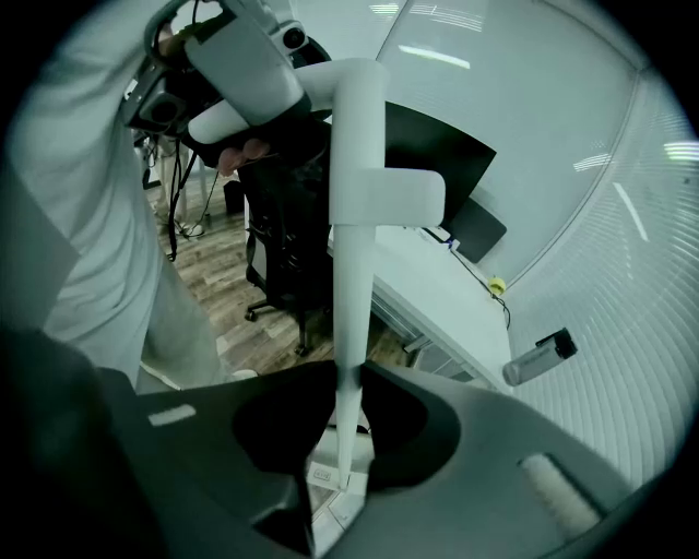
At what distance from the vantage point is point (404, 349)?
119.1cm

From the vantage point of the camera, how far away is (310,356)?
92.1 cm

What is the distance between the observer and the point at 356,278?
0.281 feet

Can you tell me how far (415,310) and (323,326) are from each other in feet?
2.716

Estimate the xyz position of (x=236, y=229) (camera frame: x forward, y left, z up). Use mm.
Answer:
(1331, 1059, 454)

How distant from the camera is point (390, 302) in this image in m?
0.427

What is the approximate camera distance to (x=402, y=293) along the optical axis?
1.242ft

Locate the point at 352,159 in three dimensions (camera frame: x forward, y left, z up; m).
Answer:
(0.066, -0.001, 0.054)

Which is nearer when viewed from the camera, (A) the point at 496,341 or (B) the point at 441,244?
(A) the point at 496,341

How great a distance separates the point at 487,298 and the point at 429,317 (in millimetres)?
441

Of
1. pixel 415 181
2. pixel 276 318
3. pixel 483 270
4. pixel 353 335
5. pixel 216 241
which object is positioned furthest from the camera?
pixel 216 241

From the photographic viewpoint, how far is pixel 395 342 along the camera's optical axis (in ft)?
3.983

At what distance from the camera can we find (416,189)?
61 mm

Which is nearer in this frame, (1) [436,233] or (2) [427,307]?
(2) [427,307]

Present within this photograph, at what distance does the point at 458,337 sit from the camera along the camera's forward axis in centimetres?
34.4

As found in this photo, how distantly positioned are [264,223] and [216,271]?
80.8 cm

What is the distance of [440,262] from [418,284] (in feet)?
0.806

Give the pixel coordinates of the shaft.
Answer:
(355, 217)
